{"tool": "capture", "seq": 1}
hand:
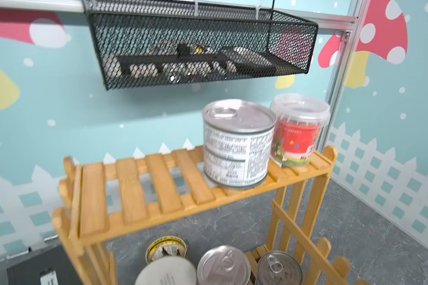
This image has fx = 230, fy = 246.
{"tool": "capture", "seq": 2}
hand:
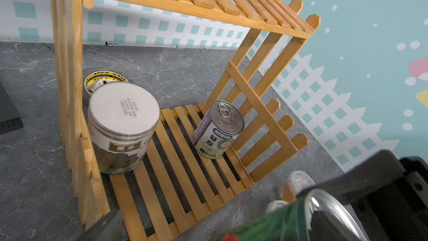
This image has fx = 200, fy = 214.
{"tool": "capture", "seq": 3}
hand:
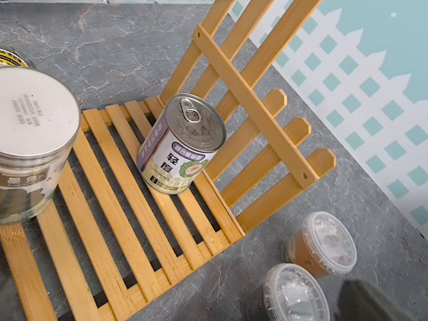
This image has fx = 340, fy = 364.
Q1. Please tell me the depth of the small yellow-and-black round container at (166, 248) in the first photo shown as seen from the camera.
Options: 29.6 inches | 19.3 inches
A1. 19.3 inches

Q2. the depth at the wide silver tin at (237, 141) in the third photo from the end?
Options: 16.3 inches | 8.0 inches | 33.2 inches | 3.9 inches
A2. 8.0 inches

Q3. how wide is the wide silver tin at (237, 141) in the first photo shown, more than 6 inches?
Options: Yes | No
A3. No

